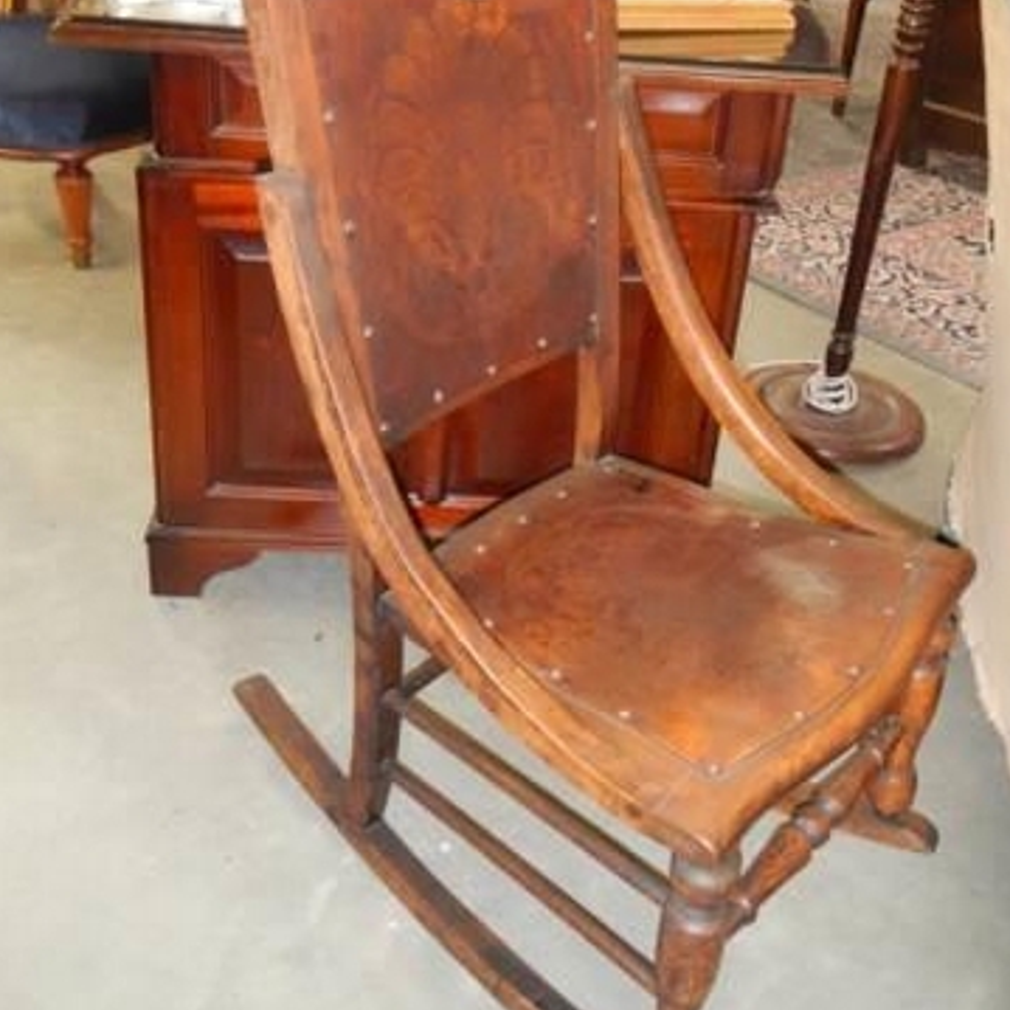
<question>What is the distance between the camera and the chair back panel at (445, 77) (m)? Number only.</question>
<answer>2.0</answer>
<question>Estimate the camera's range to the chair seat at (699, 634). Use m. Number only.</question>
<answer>2.0</answer>
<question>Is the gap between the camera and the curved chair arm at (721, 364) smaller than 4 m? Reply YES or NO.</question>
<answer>YES.</answer>
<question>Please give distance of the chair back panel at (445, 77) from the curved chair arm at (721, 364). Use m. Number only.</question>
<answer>0.4</answer>
